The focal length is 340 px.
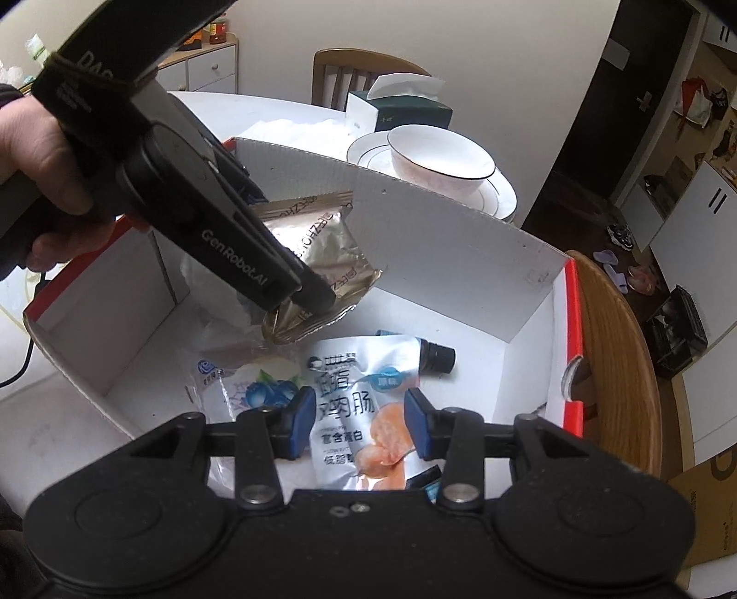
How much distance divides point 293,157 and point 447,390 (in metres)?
0.212

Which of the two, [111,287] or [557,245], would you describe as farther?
[557,245]

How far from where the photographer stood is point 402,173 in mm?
315

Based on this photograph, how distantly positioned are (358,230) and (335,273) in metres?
0.081

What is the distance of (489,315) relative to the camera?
27.4 cm

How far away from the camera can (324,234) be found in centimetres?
19.6

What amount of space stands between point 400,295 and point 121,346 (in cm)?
23.3

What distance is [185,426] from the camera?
0.079m

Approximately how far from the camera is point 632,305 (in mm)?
1559

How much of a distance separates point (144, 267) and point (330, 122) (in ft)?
1.369

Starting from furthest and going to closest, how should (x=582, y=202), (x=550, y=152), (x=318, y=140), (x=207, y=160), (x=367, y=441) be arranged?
(x=582, y=202) → (x=550, y=152) → (x=318, y=140) → (x=367, y=441) → (x=207, y=160)

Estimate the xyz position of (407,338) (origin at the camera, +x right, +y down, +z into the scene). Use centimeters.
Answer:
(2.7, 1.4, 20.0)

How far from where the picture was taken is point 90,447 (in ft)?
0.582

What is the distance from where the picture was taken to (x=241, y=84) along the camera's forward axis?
1133 millimetres

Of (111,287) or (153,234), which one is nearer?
(111,287)

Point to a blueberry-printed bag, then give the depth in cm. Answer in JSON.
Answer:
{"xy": [258, 387], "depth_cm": 18.2}

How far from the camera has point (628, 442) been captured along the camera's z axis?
23.5 centimetres

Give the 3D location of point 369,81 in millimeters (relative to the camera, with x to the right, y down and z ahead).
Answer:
(31, -829, 1018)
